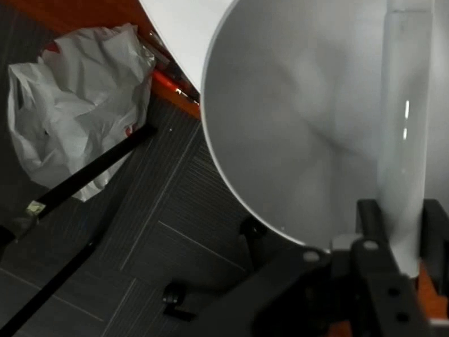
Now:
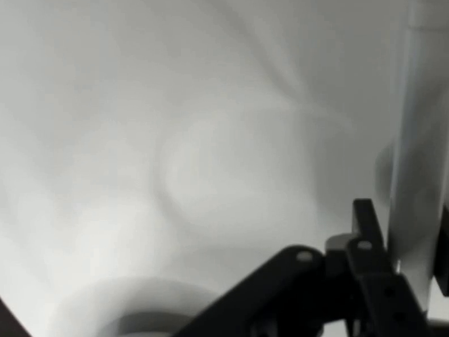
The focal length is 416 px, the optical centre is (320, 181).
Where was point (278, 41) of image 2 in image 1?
out of view
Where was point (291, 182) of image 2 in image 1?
out of view
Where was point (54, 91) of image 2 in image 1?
out of view
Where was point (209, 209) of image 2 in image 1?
out of view
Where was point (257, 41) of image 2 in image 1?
out of view
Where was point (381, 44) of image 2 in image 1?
out of view
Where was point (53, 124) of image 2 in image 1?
out of view
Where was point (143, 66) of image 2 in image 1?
out of view
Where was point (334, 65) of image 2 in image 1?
out of view
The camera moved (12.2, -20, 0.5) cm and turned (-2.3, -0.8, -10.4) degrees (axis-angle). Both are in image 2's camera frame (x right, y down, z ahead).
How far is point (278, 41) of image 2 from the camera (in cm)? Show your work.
Match in image 1: out of view, so can't triangulate
Depth by eye ≈ 16.1 cm
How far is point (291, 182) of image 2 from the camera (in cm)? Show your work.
Match in image 1: out of view, so can't triangulate
Depth by eye ≈ 18.8 cm
